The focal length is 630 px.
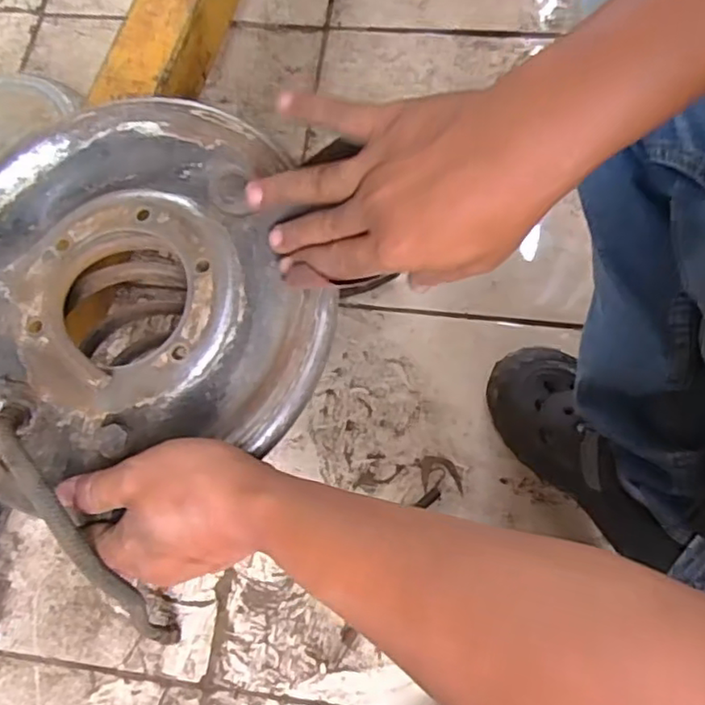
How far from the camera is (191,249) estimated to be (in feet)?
1.30

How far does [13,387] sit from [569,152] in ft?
1.09

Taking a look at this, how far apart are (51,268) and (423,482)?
1.301ft

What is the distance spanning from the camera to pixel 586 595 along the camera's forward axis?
0.21 metres

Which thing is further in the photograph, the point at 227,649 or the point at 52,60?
the point at 52,60

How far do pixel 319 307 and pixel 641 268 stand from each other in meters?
0.23

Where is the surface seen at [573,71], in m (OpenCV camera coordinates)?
(0.087, -0.110, 0.258)

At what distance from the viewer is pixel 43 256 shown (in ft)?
1.33

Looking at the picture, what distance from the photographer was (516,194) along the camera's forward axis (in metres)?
0.28

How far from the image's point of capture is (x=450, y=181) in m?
0.29

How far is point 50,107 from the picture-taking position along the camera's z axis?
66.2 centimetres

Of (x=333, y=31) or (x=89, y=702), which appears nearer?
(x=89, y=702)

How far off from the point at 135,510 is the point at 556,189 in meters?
0.25

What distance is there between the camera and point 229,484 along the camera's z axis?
0.31 meters

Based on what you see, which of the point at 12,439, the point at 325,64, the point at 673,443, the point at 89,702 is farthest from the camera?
the point at 325,64

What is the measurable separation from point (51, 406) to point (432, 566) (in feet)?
0.84

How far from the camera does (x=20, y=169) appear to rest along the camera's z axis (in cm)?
41.9

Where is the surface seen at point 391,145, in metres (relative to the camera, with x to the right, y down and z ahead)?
(0.018, -0.097, 0.306)

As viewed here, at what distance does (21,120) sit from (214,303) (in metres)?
0.42

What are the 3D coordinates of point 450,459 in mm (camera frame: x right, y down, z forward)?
(99, 109, 644)

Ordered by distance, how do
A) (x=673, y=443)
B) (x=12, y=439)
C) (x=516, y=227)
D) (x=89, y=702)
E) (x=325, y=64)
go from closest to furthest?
(x=516, y=227), (x=12, y=439), (x=673, y=443), (x=89, y=702), (x=325, y=64)

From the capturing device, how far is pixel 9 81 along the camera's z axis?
66.3 centimetres
